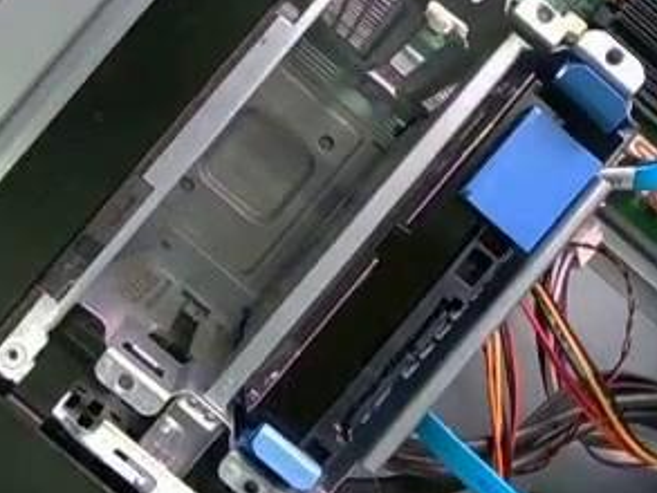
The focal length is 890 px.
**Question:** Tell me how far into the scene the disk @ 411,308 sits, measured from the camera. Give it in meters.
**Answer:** Depth: 0.203 meters.

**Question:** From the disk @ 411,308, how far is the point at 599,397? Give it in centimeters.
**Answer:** I'd say 11.3 centimeters.

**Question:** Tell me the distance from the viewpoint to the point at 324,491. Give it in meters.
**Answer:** Maybe 0.204 meters.

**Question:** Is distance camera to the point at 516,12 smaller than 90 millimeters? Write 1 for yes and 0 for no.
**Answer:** 0

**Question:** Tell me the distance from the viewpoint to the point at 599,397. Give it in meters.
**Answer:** 0.288 meters from the camera.

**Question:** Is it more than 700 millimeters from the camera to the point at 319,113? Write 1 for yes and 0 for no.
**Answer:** 0

